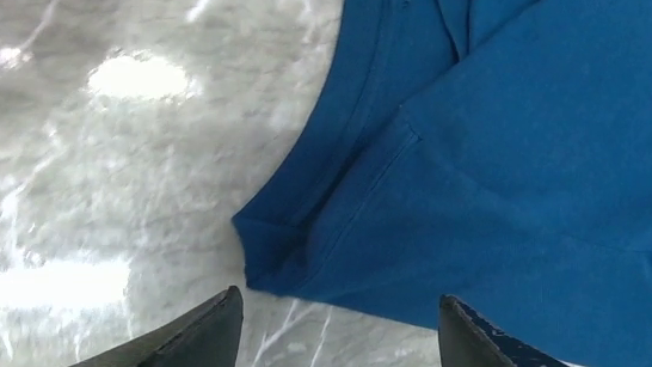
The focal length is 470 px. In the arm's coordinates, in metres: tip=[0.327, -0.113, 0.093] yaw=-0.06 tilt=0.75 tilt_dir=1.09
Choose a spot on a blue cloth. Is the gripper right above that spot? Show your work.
Blue cloth: at (520, 144)
Spot straight below the gripper: (291, 257)
Offset right in the image ≈ 0.123 m
Offset up in the image ≈ 0.051 m
Image right, in the arm's axes = (cos(yaw), sin(yaw)) = (cos(-0.06), sin(-0.06)) = (0.998, -0.060)
Image up, in the arm's axes = (-sin(yaw), cos(yaw)) = (0.060, 0.998)
Move = offset right × image right + offset up × image up = 0.123 × (0.998, -0.060) + 0.051 × (0.060, 0.998) = (0.126, 0.044) m
Goal = tip + move = (0.327, -0.113) + (0.126, 0.044) = (0.453, -0.069) m
Length of the move = √(0.126² + 0.044²) = 0.133 m
Lined up (within 0.02 m)? 0.133 ≥ 0.02, so no
